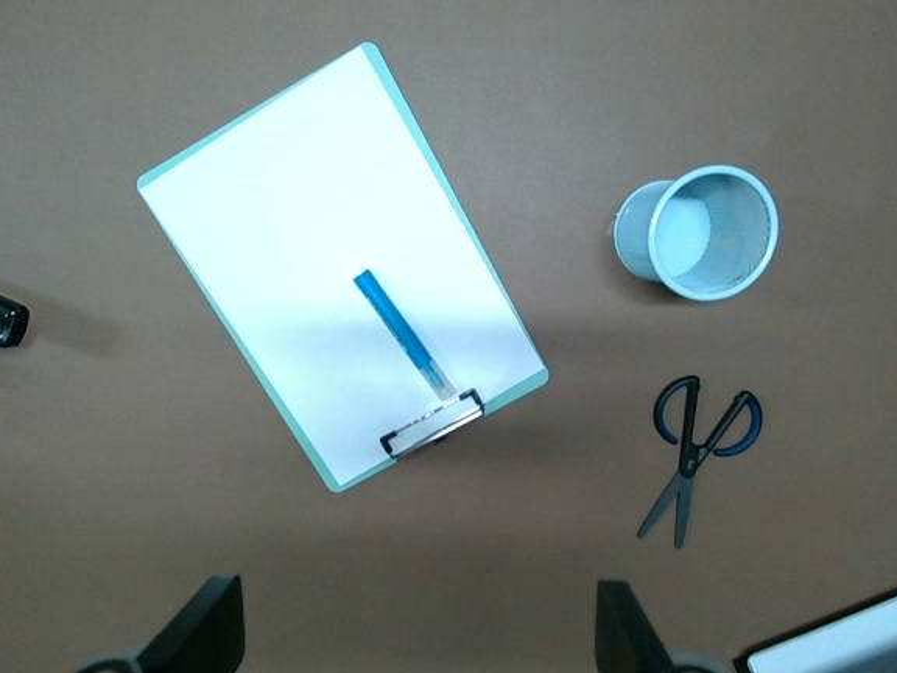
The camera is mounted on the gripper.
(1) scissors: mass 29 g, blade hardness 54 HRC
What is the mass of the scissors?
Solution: 29 g
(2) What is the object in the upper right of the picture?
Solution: It is a light blue mesh pen holder lying on its side.
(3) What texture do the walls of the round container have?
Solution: A fine mesh
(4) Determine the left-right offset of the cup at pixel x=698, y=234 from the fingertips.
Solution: For the cup at pixel x=698, y=234: 20.7 centimetres right.
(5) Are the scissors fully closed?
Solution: No, they are partly open.
